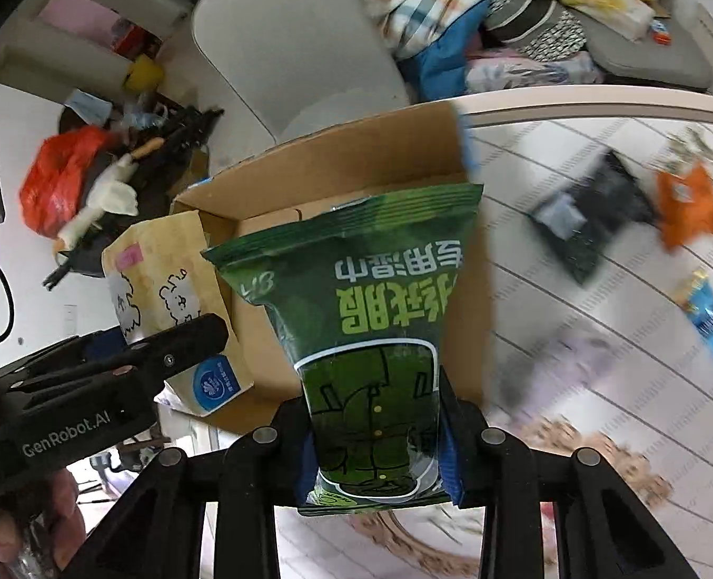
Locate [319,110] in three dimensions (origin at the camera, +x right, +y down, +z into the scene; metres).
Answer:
(-0.102, -0.462, 0.751)

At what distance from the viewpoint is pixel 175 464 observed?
0.066 metres

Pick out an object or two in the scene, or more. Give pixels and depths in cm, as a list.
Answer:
- table (617,144): 22.3 cm

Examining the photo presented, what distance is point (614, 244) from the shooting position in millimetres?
224

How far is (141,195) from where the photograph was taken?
55.55 inches

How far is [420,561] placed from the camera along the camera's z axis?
0.884 feet

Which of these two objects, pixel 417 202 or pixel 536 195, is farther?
pixel 536 195

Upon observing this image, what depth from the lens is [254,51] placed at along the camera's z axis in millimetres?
569

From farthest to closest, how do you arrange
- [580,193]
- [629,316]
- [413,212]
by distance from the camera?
[580,193], [629,316], [413,212]

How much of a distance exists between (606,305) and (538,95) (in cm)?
22.9

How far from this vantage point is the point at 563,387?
23.6cm

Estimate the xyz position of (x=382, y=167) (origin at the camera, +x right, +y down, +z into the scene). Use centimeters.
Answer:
(2.4, -11.9, 30.1)

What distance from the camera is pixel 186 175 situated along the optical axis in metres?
1.523

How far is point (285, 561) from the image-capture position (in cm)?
35.1

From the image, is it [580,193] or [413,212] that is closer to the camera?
[413,212]

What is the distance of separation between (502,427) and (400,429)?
221mm

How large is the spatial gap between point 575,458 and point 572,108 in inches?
13.54

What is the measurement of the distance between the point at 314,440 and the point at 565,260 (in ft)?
0.861
